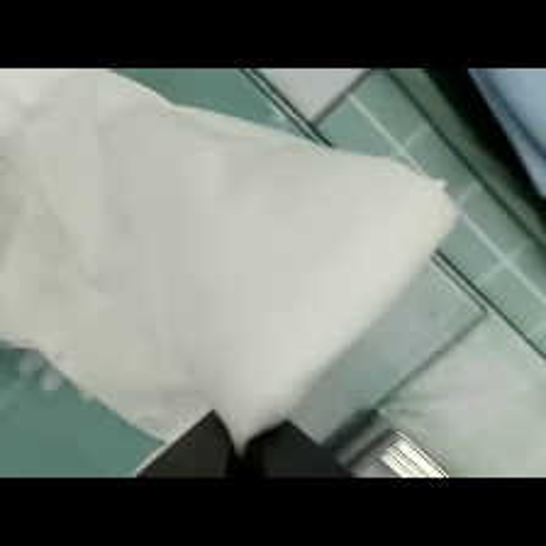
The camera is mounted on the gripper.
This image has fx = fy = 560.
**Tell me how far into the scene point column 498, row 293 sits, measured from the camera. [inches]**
About 15.2 in from the camera.

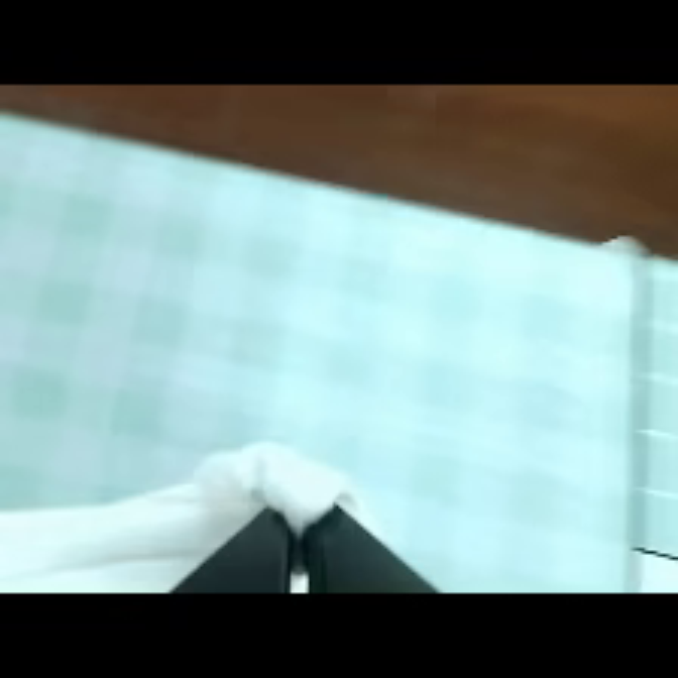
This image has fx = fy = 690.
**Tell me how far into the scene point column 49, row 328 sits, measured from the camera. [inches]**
About 22.1 in from the camera.

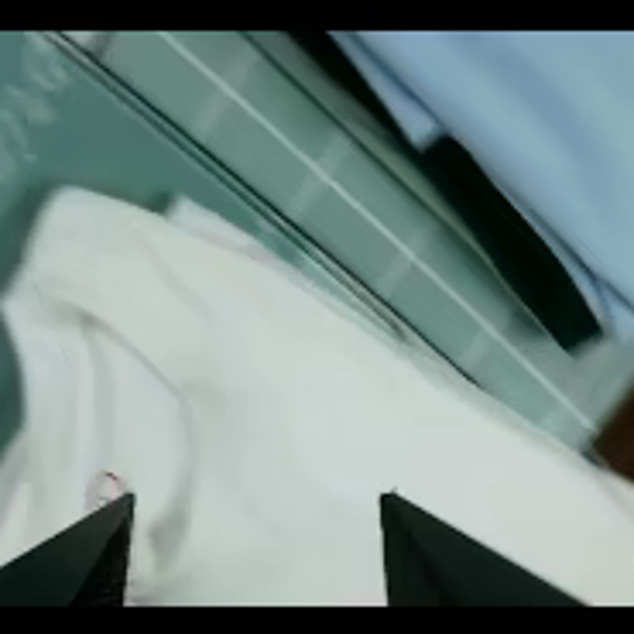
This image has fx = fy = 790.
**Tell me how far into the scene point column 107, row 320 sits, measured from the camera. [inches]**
About 15.2 in from the camera.

